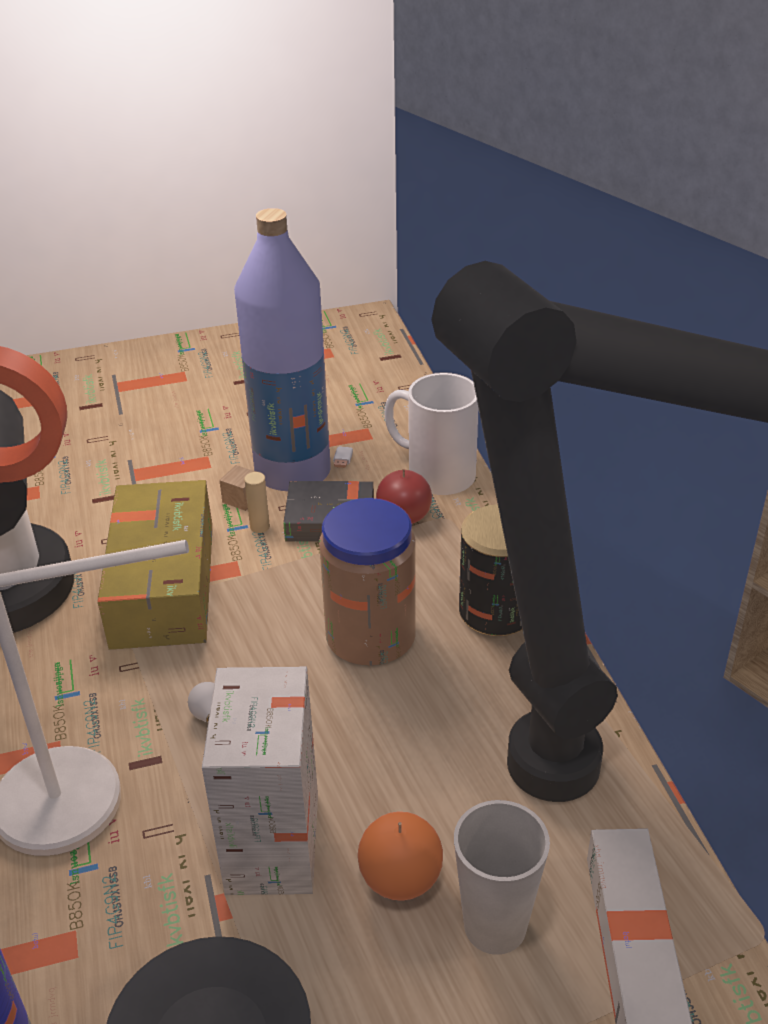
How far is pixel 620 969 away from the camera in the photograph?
819 millimetres

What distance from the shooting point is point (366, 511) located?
106.0 centimetres

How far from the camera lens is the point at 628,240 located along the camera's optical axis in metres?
3.860

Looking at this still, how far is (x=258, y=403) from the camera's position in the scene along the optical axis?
1.252m

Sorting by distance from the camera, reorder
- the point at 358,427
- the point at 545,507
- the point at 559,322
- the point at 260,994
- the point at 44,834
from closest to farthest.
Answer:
the point at 559,322 → the point at 545,507 → the point at 260,994 → the point at 44,834 → the point at 358,427

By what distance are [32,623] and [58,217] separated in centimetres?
56.8

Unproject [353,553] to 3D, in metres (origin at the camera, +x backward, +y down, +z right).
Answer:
(-1.017, 0.036, -0.026)

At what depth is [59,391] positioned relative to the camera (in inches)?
33.88

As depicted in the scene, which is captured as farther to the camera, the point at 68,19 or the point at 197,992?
the point at 68,19

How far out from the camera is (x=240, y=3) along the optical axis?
1.360 m

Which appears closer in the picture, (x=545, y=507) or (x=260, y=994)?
(x=545, y=507)

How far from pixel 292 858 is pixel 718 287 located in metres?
3.078

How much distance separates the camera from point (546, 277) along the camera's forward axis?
367.1 centimetres

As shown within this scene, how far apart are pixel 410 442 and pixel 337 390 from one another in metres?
0.215

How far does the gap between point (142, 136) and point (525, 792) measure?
3.005ft

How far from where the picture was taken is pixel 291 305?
117.2 cm

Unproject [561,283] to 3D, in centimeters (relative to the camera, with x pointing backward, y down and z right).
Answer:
(-363.9, -70.9, 55.1)

